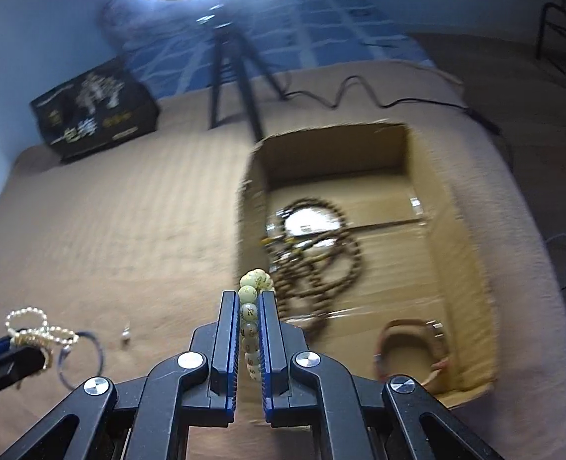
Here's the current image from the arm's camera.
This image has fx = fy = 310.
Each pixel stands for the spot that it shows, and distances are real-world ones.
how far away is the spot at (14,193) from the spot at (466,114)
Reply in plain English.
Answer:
My estimate is 35.4 inches.
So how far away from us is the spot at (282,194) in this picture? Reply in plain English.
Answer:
I'd say 13.0 inches.
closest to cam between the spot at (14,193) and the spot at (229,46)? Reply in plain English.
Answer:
The spot at (229,46), I think.
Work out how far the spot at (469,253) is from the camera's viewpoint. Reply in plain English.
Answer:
It's 8.0 inches away.
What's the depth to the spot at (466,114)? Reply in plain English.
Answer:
Somewhere near 15.2 inches.
